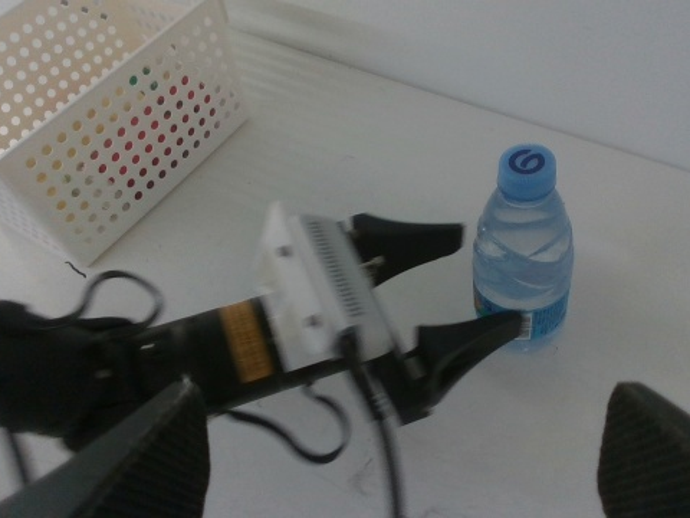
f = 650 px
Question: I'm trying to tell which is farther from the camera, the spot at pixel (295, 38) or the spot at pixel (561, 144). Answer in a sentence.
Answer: The spot at pixel (295, 38) is further away.

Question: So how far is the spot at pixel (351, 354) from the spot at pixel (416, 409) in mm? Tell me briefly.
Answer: About 56 millimetres, straight-line.

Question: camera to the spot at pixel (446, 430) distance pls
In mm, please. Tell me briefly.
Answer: 438 millimetres or so.

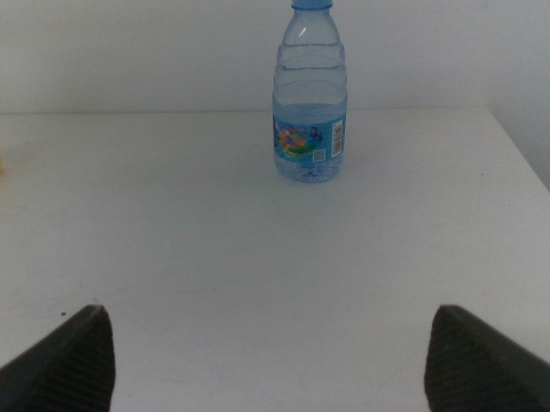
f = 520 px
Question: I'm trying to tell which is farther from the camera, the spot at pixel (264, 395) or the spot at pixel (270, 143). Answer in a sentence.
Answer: The spot at pixel (270, 143) is further away.

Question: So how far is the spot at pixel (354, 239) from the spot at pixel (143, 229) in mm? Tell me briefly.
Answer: About 170 millimetres, straight-line.

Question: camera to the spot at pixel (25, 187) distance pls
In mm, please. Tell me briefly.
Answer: 481 millimetres or so.

